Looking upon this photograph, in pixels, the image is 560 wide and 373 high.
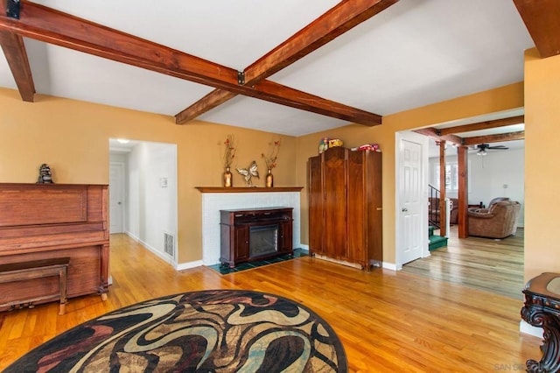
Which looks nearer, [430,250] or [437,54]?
[437,54]

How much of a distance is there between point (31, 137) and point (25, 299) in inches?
72.4

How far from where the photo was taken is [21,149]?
310 centimetres

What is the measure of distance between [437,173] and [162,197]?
32.6 ft

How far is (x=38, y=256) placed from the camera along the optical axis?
3.00 m

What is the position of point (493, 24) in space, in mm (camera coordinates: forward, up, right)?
(1921, 1187, 1558)

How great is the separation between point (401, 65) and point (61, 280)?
163 inches

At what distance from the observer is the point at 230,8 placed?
5.63 feet

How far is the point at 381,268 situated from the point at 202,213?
316 centimetres

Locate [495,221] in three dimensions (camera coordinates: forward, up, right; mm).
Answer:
(6500, -855, 5336)

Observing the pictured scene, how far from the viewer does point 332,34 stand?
1.79 meters

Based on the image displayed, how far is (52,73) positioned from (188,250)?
2934mm

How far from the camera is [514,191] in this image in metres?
8.56

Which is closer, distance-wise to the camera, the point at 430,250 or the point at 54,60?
the point at 54,60

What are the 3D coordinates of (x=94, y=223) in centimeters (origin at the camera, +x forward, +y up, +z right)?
(318, -45, -225)

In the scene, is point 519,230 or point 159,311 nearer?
point 159,311

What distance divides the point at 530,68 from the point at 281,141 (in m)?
4.05

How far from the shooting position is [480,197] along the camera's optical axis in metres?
9.38

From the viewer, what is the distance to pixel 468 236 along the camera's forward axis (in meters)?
6.88

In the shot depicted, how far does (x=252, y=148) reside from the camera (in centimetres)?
526

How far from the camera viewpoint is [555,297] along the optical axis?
1649 millimetres

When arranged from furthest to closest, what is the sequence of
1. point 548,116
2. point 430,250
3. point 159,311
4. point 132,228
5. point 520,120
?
point 132,228, point 430,250, point 520,120, point 159,311, point 548,116

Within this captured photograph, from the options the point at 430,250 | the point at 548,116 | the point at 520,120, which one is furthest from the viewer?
the point at 430,250
